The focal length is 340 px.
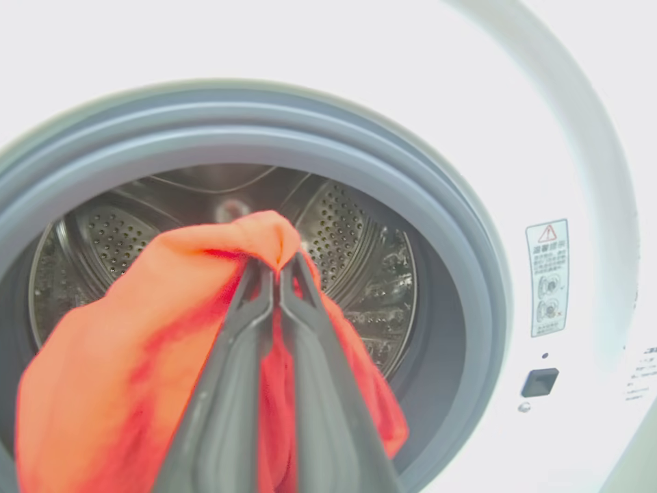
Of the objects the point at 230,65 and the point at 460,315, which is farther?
the point at 460,315

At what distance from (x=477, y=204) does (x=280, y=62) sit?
0.409ft

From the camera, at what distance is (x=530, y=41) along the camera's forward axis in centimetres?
15.1

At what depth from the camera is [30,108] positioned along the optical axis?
12.0 cm

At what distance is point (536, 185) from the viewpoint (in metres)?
0.194

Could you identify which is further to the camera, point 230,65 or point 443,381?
point 443,381

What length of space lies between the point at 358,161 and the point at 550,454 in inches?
11.08

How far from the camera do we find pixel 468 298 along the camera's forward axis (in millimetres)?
213

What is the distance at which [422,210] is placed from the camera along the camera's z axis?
0.583 ft

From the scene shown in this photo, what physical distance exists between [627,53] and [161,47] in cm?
20.3

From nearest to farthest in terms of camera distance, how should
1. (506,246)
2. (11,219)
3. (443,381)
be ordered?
(11,219) < (506,246) < (443,381)

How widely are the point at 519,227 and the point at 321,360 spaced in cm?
17.4

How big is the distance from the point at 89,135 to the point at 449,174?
17.1 cm

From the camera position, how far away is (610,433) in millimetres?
275

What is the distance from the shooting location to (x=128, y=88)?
127 millimetres

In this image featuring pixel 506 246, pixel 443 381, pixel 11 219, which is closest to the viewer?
pixel 11 219

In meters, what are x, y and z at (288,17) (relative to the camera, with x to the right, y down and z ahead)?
(-0.016, -0.093, 0.132)

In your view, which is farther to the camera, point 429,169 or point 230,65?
point 429,169

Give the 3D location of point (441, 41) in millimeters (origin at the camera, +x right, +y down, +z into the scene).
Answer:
(49, -89, 150)

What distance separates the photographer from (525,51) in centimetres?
15.5

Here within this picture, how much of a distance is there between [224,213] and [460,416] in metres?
0.432

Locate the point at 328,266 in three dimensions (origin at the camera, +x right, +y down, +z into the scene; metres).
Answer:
(-0.002, 0.038, 0.633)

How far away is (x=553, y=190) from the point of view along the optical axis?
0.649ft
